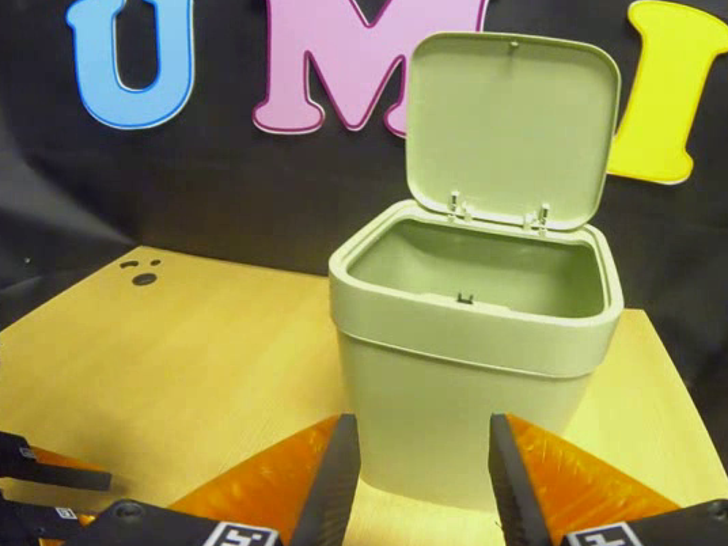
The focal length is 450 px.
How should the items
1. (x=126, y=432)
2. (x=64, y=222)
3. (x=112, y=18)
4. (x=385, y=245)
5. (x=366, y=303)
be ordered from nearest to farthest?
1. (x=366, y=303)
2. (x=385, y=245)
3. (x=126, y=432)
4. (x=112, y=18)
5. (x=64, y=222)

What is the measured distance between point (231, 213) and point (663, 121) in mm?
717

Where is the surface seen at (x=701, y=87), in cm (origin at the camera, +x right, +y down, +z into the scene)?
(43.5, -27.2, 39.7)

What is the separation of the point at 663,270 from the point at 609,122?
424 millimetres

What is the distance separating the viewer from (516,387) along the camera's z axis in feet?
0.805

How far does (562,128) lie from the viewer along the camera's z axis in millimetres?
330

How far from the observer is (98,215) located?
0.871 meters

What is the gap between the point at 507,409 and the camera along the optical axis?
10.15 inches

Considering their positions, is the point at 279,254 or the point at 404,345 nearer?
the point at 404,345

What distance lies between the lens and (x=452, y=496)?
0.340 m

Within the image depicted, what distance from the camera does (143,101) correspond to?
629mm

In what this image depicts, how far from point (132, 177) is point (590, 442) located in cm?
90.5

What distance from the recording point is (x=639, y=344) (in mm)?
599

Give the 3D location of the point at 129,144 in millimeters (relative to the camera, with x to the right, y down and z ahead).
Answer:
(-452, -259, 711)

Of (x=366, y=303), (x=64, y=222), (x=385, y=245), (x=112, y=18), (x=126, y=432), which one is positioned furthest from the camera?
(x=64, y=222)

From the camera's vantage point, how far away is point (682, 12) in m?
0.343

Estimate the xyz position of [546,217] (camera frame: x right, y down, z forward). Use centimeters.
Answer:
(17.1, -5.7, 38.4)

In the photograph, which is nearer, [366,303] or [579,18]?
[366,303]

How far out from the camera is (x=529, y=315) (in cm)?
22.4

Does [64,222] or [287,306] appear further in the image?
[64,222]

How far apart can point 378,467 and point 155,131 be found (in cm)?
69.0

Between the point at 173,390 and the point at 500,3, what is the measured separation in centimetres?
70.9

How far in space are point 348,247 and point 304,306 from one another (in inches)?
17.66
